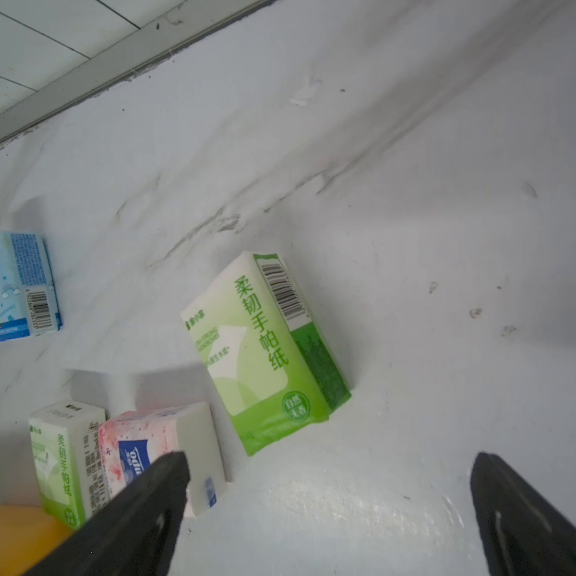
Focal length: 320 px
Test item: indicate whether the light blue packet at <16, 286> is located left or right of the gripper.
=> Easy: left.
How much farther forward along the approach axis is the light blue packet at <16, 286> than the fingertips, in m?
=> 0.144 metres in the pointing direction.
